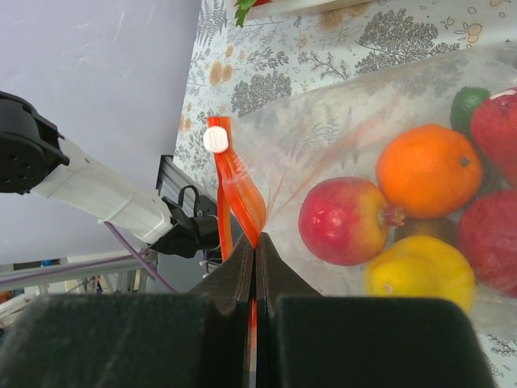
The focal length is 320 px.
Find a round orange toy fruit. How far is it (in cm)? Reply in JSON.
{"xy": [430, 171], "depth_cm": 22.7}
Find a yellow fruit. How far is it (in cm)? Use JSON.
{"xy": [421, 267], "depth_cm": 22.1}
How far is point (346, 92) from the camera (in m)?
0.378
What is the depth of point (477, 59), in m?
0.279
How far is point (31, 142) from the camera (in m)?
0.299
